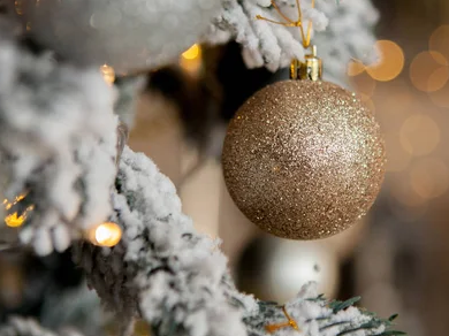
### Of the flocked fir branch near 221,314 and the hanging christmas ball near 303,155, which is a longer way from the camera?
the hanging christmas ball

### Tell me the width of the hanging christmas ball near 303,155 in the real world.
about 2.4 in

